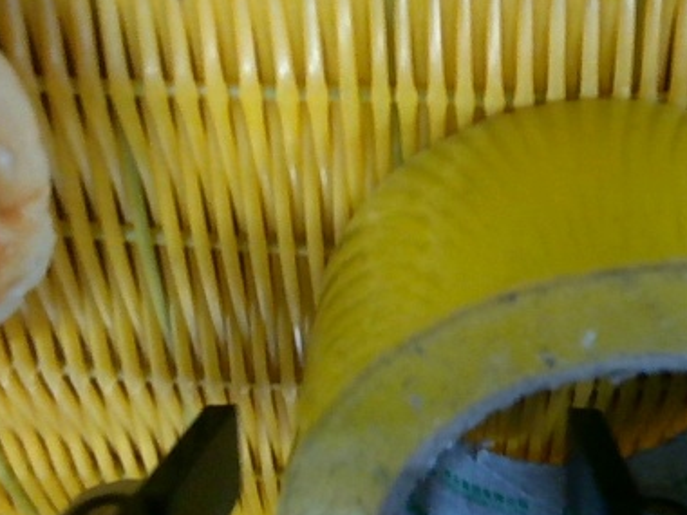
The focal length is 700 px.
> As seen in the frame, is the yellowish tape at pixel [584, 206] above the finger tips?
Yes.
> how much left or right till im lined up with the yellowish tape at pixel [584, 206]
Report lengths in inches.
For the yellowish tape at pixel [584, 206]: 1.2 inches right.
